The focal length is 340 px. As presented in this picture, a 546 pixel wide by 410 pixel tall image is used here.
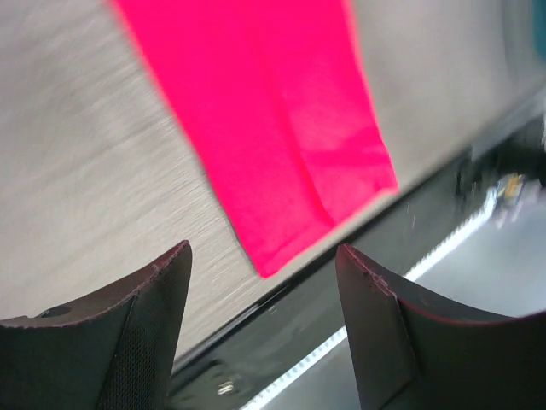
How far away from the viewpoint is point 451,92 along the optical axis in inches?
17.33

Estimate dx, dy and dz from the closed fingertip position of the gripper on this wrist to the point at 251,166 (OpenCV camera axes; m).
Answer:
(-0.020, -0.060, 0.193)

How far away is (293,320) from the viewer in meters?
0.424

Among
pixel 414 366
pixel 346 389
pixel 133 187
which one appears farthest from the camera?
pixel 346 389

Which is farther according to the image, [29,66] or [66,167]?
[66,167]

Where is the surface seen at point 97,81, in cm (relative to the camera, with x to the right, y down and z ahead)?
(-14.3, -10.1, 26.9)

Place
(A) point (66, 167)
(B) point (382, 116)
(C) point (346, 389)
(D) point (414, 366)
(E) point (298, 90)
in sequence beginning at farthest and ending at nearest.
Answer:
(C) point (346, 389)
(B) point (382, 116)
(E) point (298, 90)
(A) point (66, 167)
(D) point (414, 366)

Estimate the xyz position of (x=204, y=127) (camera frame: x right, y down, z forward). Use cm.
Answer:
(-6.5, -7.4, 31.3)

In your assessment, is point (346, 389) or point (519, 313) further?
point (519, 313)

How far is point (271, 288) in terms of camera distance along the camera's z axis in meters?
0.399

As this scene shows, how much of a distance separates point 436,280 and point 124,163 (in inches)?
19.05

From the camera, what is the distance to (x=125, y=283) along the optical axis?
0.318ft

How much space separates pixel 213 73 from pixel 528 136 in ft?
1.684

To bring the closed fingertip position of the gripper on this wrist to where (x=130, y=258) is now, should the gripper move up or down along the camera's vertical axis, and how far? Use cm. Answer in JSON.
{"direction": "down", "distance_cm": 3.1}

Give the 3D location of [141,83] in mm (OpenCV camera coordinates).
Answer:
(-113, -105, 283)

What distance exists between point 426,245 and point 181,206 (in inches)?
14.39

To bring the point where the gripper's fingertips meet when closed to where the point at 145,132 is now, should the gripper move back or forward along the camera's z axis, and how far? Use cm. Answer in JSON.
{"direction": "forward", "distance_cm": 14.5}

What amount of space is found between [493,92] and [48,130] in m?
0.547

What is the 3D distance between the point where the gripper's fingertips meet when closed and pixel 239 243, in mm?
219

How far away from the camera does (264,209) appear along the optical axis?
362 millimetres

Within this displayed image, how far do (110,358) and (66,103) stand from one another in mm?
258

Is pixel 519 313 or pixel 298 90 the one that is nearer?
pixel 298 90

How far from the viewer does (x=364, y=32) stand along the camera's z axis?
1.185 ft

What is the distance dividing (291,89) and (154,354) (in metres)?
0.293

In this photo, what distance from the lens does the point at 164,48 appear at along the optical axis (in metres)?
0.280

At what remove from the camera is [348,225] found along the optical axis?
1.391 ft

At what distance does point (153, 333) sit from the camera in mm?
99
